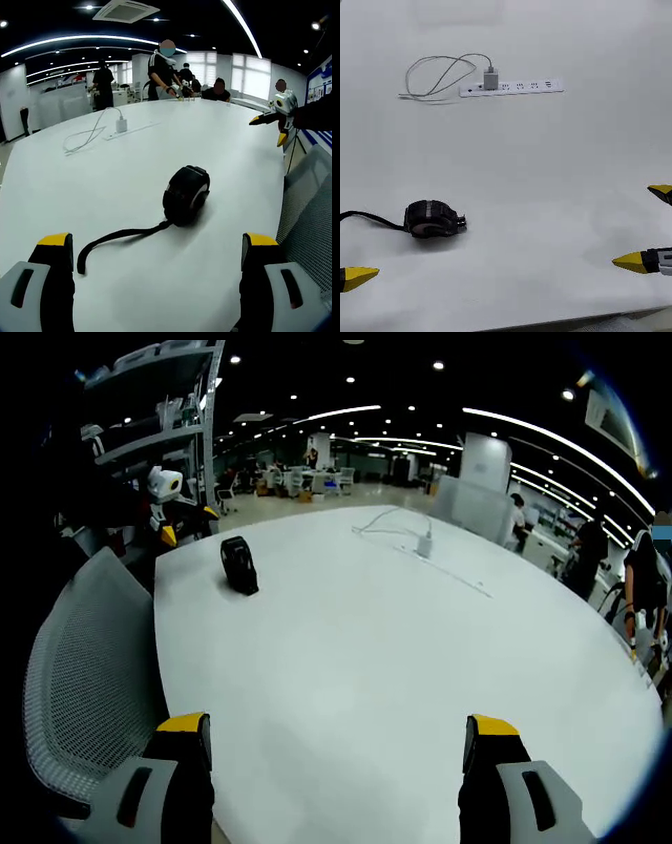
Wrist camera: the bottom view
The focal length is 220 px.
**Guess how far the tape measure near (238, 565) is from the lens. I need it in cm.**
34.6 centimetres or so.

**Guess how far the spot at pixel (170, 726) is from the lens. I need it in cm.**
7.4 centimetres or so.

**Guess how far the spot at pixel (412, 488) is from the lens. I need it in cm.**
492.9 centimetres or so.

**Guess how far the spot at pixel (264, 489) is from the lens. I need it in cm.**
408.9 centimetres or so.

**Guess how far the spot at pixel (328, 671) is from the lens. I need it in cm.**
24.9 centimetres or so.

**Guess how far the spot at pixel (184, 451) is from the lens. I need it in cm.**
106.3 centimetres or so.

